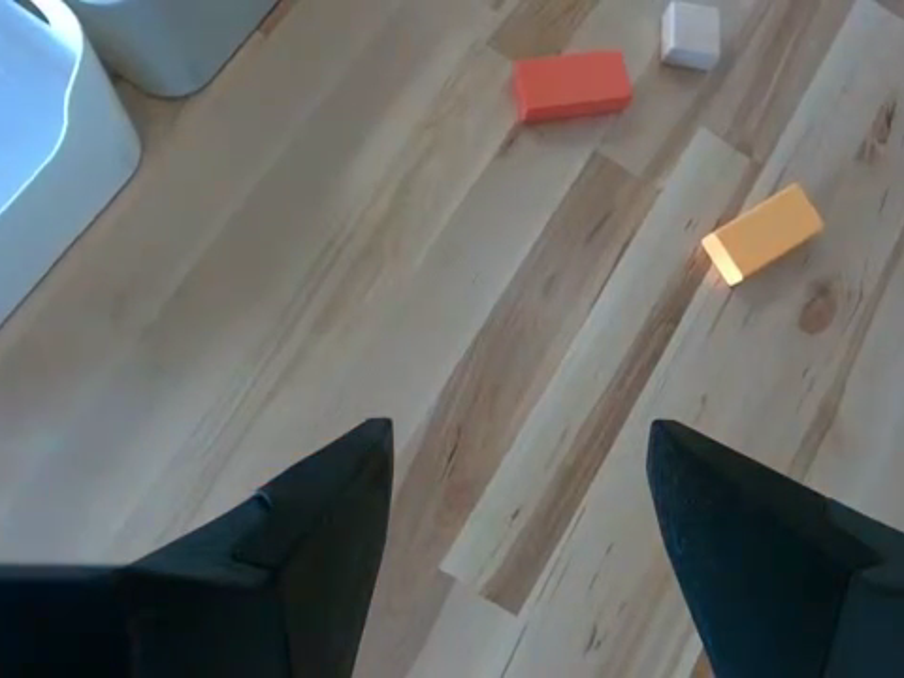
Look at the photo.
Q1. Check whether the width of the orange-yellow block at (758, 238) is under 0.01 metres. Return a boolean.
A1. false

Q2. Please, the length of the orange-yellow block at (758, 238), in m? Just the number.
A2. 0.063

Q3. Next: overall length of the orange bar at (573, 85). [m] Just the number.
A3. 0.060

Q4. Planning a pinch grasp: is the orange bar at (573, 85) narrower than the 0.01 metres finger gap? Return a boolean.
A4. false

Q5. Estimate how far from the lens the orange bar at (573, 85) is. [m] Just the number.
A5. 0.321

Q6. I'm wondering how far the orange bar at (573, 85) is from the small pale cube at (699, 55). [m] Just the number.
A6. 0.080

